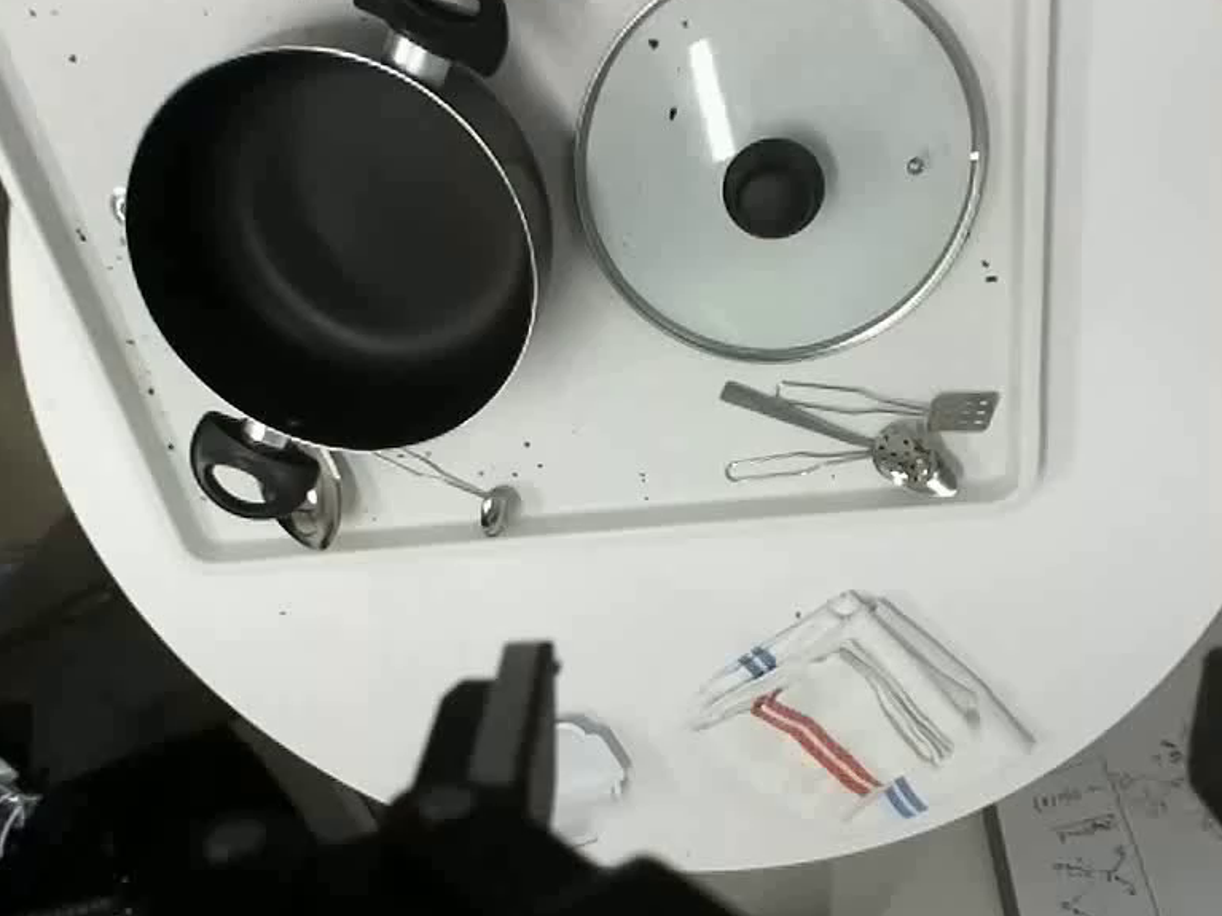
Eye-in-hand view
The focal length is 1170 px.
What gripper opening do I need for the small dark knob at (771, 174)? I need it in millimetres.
57 mm
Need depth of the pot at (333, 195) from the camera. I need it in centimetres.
76.1 cm
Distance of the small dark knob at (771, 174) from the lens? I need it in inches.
26.1 in
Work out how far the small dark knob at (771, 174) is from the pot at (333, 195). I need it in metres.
0.293 m
